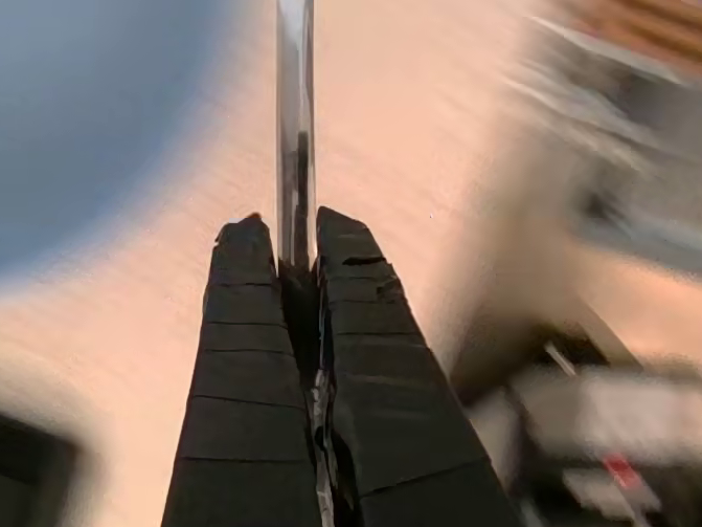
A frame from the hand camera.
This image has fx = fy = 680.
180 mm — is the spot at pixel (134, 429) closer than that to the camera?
No.
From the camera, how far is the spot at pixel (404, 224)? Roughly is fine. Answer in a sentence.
In this image, the depth of the spot at pixel (404, 224) is roughly 241 mm.
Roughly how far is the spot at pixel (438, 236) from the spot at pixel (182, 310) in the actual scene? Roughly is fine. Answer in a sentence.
The actual distance between the spot at pixel (438, 236) and the spot at pixel (182, 310) is close to 93 mm.
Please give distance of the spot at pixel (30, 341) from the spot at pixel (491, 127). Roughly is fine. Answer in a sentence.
The Euclidean distance from the spot at pixel (30, 341) to the spot at pixel (491, 127) measures 178 mm.
